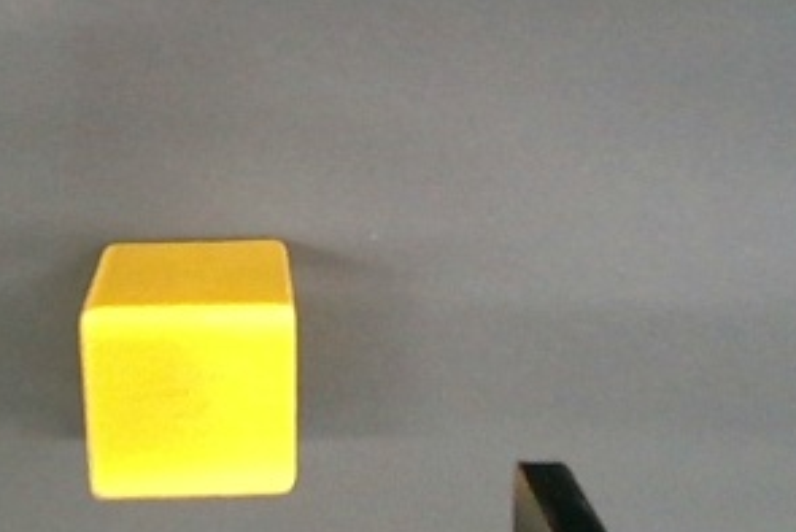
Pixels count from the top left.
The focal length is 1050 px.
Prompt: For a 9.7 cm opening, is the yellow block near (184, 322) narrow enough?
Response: yes

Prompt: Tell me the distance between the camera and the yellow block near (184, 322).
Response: 24.2 cm

